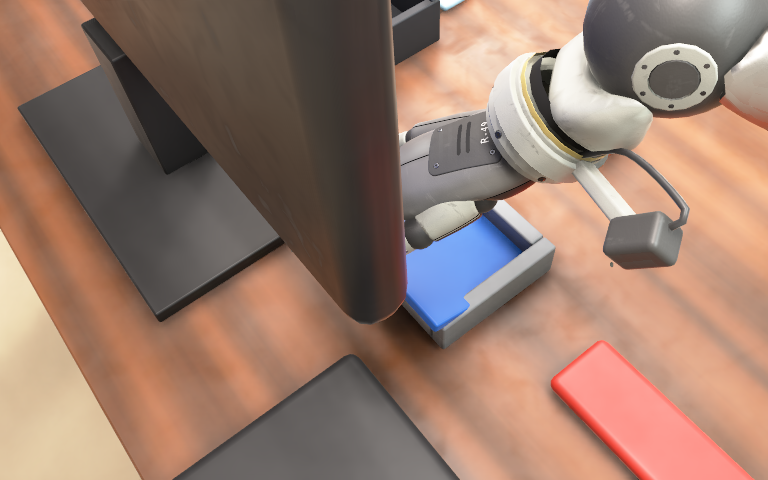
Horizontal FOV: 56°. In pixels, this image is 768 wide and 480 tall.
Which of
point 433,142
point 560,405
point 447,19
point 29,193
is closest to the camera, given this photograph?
point 433,142

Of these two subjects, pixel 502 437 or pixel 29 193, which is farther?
pixel 29 193

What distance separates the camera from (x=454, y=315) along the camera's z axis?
456 mm

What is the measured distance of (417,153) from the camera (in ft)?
1.251

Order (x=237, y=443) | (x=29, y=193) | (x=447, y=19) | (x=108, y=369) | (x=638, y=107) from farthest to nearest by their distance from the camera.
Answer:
(x=447, y=19) → (x=29, y=193) → (x=108, y=369) → (x=237, y=443) → (x=638, y=107)

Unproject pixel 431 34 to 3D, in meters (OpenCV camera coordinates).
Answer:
(0.042, -0.181, 0.634)

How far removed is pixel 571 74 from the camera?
12.58 inches

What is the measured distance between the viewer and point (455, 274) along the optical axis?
1.572 ft

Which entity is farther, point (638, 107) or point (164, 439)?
point (164, 439)

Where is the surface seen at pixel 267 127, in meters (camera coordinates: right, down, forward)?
(-0.043, -0.042, 0.266)

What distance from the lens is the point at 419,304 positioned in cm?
45.7

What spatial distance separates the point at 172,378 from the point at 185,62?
24.1 cm

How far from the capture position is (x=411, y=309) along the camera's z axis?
1.593ft

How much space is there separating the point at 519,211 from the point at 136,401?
0.301m

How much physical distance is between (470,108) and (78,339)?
351 mm

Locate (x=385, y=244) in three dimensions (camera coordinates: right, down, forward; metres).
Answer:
(0.001, 0.002, 0.287)

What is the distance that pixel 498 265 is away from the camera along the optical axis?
49.1 cm

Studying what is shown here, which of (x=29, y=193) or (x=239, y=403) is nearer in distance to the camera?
(x=239, y=403)

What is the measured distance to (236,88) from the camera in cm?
27.1

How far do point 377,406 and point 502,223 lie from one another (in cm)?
15.9

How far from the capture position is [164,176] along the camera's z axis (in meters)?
0.562

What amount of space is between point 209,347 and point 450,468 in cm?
18.5

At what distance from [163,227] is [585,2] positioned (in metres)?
0.429
